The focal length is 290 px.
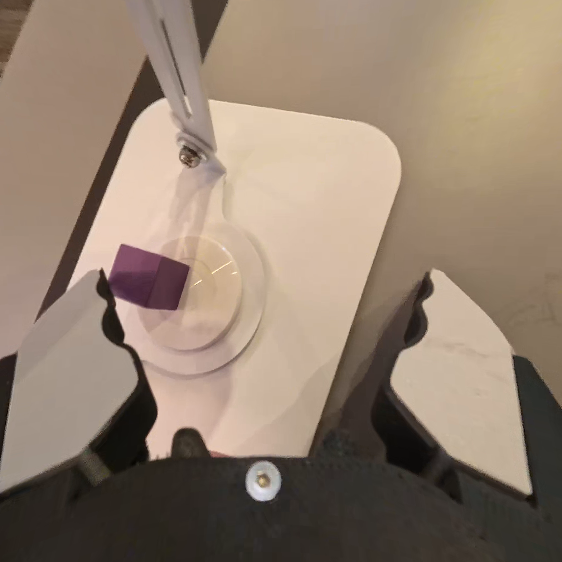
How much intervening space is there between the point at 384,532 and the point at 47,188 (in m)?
0.260

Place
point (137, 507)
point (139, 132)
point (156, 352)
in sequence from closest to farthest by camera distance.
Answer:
point (137, 507) < point (156, 352) < point (139, 132)

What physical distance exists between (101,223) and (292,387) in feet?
0.502

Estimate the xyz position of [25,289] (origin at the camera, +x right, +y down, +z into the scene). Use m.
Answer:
(-0.176, 0.005, 0.188)

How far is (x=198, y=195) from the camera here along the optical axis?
0.160m

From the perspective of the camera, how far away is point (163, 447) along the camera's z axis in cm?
14.8

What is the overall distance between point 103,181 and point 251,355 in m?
0.154

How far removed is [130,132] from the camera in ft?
0.601

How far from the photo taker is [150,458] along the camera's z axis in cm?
14.9

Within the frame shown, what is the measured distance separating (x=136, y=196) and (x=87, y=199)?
0.143ft

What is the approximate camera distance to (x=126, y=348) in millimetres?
77

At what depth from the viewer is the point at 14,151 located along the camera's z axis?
0.690 feet

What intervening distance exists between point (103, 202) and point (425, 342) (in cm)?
19.4

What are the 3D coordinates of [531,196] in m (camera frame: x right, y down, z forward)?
(0.110, -0.038, 0.134)

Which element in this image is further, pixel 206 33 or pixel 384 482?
pixel 206 33

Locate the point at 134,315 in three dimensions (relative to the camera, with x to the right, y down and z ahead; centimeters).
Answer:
(-8.3, 1.9, 15.7)

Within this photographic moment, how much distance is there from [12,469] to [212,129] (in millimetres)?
131

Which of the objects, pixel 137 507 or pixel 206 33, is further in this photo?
pixel 206 33

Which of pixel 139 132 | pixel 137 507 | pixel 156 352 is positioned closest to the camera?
pixel 137 507

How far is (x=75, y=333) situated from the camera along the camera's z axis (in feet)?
0.263

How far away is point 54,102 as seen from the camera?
20.8 cm

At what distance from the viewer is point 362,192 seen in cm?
14.7

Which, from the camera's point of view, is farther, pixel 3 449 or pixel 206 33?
pixel 206 33
